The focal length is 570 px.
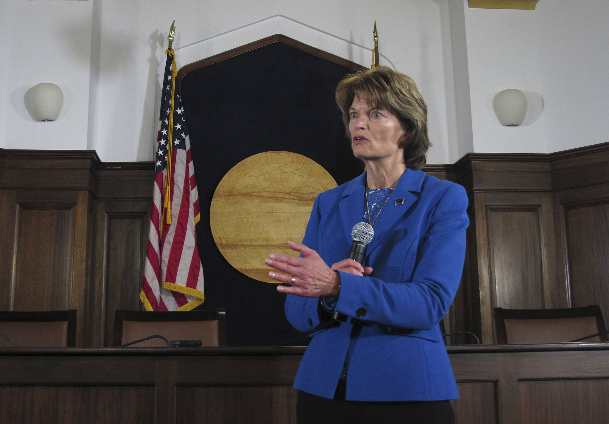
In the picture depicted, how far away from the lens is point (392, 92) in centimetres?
137

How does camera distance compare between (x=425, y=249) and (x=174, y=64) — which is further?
(x=174, y=64)

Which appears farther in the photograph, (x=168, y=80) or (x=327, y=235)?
(x=168, y=80)

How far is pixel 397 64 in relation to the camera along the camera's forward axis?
5184 millimetres

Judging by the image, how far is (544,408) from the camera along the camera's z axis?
2070 millimetres

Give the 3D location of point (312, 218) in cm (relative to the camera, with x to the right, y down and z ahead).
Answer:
(2, 2, 146)

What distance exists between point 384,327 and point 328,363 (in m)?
0.14

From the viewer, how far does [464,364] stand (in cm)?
208

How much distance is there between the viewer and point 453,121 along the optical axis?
16.7 feet

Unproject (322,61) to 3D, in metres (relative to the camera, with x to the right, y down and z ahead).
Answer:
(0.16, -1.38, 5.15)

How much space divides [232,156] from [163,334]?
7.37 ft

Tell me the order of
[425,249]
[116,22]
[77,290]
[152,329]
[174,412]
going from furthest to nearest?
[116,22] → [77,290] → [152,329] → [174,412] → [425,249]

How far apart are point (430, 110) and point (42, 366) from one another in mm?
3981

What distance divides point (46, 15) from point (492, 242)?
4158 millimetres

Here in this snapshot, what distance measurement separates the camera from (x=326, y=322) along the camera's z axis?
122cm

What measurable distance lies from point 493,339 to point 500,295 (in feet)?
1.15

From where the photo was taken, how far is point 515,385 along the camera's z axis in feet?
6.81

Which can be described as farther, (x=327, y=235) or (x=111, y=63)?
(x=111, y=63)

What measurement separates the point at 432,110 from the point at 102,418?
13.1ft

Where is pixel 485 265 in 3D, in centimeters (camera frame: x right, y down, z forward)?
(144, 43, 448)

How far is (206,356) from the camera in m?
2.08

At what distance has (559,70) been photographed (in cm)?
481

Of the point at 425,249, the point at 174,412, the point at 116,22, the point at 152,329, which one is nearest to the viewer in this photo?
the point at 425,249
